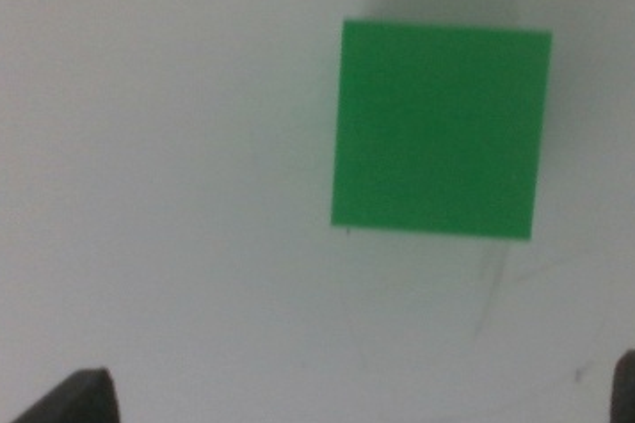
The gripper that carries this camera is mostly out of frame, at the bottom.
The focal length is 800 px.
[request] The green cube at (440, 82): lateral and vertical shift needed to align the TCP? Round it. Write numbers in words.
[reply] Two centimetres right; three centimetres up.
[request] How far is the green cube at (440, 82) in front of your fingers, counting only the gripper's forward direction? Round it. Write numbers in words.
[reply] Nine centimetres.
